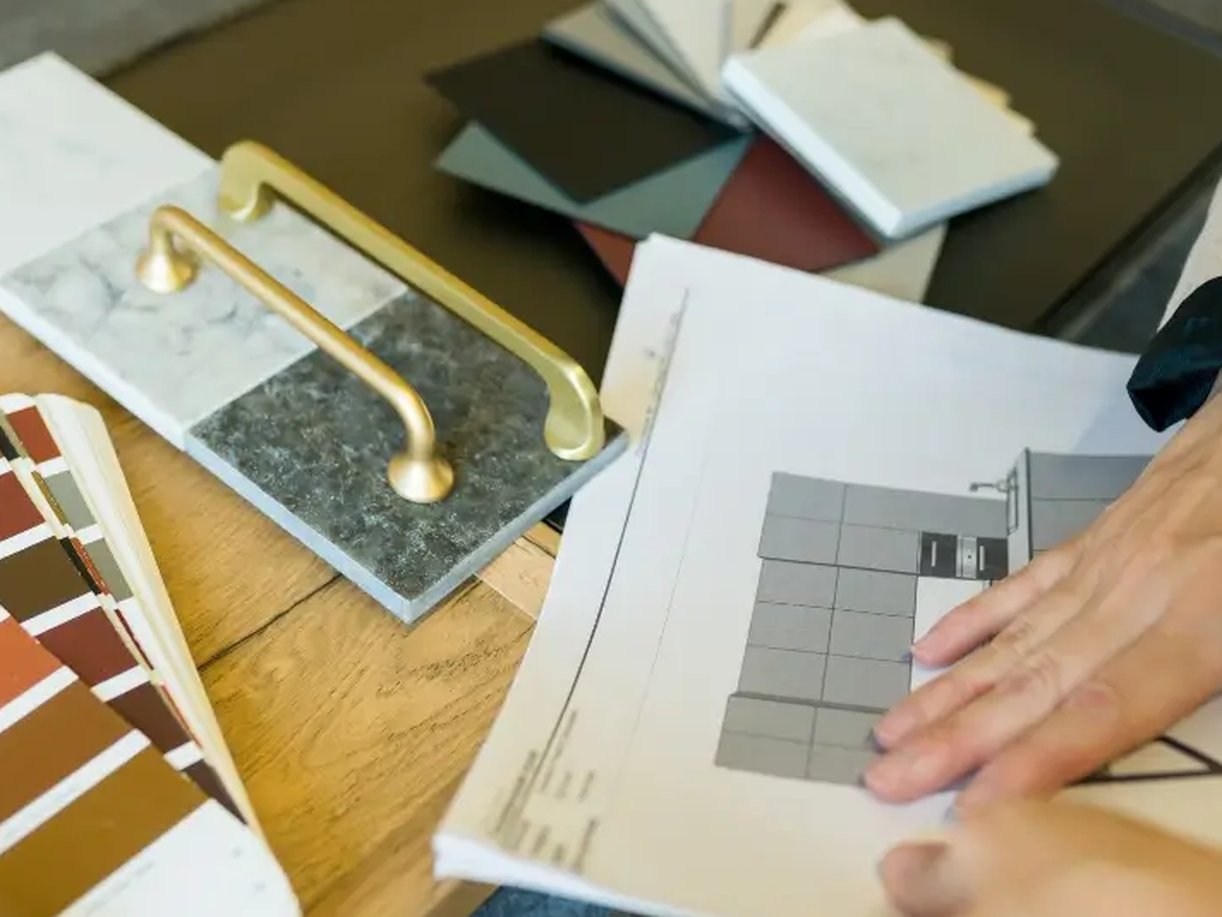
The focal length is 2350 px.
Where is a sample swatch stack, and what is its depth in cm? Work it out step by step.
Pixel: (744, 126)
Edges: (429, 79), (1052, 162)
Size in the image = sqrt((1052 - 429)^2 + (162 - 79)^2) = 629 px
True size ≈ 28.7 cm
Distance = focal length * true size / size in the image = 2350 * 28.7 / 629 = 107.2 cm
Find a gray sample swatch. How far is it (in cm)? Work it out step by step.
Pixel: (611, 210)
Edges: (436, 165), (711, 200)
Size in the image = sqrt((711 - 436)^2 + (200 - 165)^2) = 277 px
True size ≈ 12.2 cm
Distance = focal length * true size / size in the image = 2350 * 12.2 / 277 = 103.5 cm
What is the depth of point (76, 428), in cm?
82.7
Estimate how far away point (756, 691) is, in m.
0.777
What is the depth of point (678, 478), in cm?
85.3
